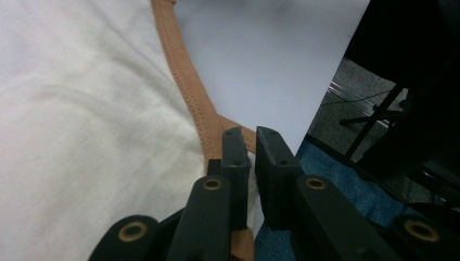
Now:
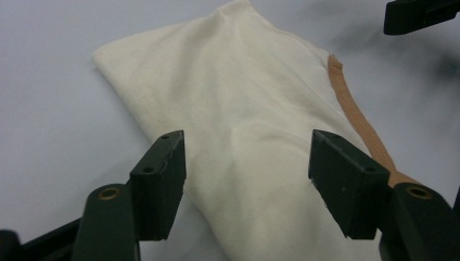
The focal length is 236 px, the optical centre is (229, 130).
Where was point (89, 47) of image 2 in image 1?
out of view
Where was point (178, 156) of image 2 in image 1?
on the gripper
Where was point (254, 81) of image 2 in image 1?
[48, 25]
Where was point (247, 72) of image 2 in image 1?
[39, 13]
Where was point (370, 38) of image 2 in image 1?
out of view
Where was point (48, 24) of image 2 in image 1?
out of view
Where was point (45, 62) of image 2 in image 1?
out of view
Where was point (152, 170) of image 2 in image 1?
on the gripper
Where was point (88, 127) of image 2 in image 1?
out of view
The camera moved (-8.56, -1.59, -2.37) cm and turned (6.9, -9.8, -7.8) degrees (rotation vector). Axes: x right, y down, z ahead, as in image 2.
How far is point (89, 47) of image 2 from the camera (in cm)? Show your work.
In image 1: out of view, so can't triangulate
Depth by eye ≈ 17.6 cm
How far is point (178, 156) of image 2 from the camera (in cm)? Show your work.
In image 1: it moves with the camera, so can't triangulate
Depth by eye ≈ 8.4 cm
